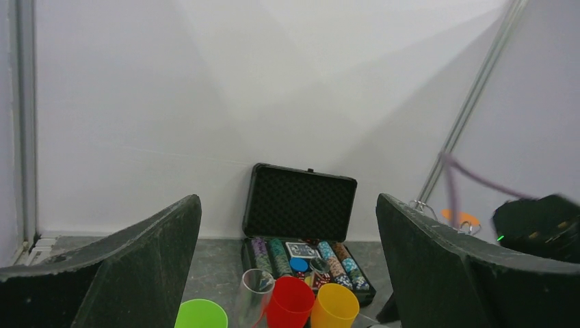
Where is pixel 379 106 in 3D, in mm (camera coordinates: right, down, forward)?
(264, -182, 915)

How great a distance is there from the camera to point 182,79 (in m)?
0.697

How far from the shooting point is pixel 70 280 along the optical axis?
60 mm

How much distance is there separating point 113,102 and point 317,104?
0.508 meters

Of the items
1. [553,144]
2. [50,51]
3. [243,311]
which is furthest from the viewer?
[553,144]

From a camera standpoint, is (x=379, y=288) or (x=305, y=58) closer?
(x=305, y=58)

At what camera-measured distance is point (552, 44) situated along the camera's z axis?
822mm

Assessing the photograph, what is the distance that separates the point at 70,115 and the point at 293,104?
0.524m

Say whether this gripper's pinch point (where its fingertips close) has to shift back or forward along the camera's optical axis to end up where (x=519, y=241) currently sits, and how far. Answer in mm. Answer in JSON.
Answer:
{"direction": "forward", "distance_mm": 83}

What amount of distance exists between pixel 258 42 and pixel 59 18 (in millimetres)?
400

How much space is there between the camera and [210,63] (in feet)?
2.312

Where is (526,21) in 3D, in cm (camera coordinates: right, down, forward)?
(70.5, -43.6, 88.9)

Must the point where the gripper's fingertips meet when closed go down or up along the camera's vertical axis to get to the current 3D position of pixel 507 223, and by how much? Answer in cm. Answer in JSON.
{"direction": "down", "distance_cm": 3.1}

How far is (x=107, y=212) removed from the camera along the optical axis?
2.495 ft

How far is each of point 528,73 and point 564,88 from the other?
0.364ft

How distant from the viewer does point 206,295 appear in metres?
0.674

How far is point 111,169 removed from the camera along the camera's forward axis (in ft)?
2.370

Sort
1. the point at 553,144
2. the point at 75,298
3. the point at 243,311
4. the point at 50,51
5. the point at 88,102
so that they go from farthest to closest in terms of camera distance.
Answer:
the point at 553,144 → the point at 88,102 → the point at 50,51 → the point at 243,311 → the point at 75,298

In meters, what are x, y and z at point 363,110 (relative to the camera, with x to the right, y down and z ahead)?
(0.210, -0.167, 0.900)

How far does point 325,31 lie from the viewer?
0.767 metres

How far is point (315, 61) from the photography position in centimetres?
78.9

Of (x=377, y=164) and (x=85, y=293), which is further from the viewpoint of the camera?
(x=377, y=164)

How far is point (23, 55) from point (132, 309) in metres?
0.707

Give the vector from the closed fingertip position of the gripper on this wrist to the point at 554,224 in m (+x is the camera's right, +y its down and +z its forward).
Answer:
(0.206, 0.028, 0.080)

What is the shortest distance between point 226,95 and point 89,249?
70.4 cm

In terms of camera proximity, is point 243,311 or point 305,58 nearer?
point 243,311

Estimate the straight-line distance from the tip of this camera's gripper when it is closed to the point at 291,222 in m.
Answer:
0.746
